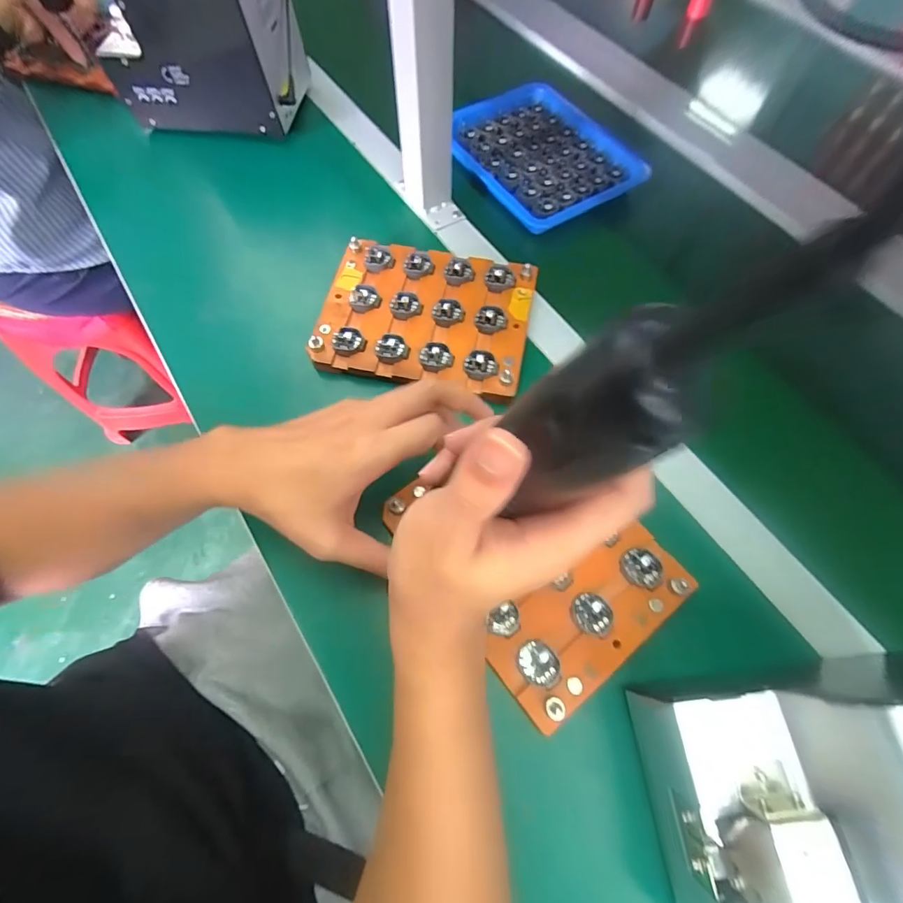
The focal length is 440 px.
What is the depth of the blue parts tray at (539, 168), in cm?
51.5
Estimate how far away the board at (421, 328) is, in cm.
40.6
